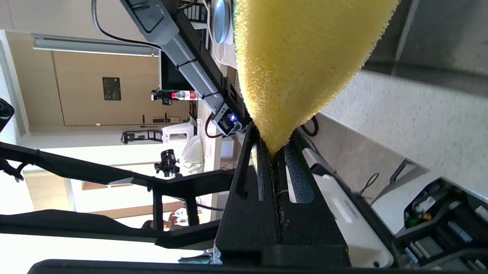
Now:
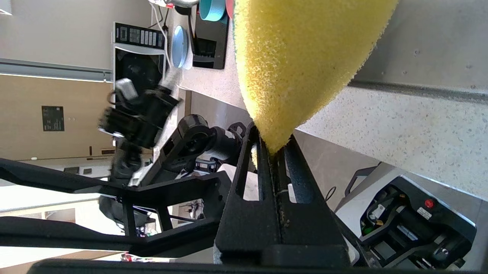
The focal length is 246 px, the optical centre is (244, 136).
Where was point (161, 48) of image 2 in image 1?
[204, 21]
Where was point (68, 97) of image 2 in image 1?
[123, 69]
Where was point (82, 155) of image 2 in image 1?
[137, 122]
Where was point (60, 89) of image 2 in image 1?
[116, 61]
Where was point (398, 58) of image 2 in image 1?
[472, 37]
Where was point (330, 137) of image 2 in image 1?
[371, 134]
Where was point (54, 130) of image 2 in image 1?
[113, 99]
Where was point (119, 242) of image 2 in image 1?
[145, 236]
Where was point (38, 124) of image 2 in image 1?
[100, 94]
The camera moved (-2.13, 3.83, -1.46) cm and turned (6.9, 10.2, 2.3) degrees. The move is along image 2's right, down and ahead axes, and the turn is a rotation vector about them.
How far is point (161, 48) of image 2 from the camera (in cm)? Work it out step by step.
In image 1: (204, 21)
Lens distortion: small
Corrected for the turn = (204, 21) rotated by (-6.9, -10.2, -2.3) degrees = (156, 54)
Parallax in y = 54 - 48 = 6 px, too small to triangulate
Depth by eye ≈ 142.6 cm
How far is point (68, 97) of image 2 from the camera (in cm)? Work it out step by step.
In image 1: (123, 69)
Lens distortion: small
Corrected for the turn = (123, 69) rotated by (-6.9, -10.2, -2.3) degrees = (65, 101)
Parallax in y = 101 - 97 = 4 px, too small to triangulate
Depth by eye ≈ 314.8 cm
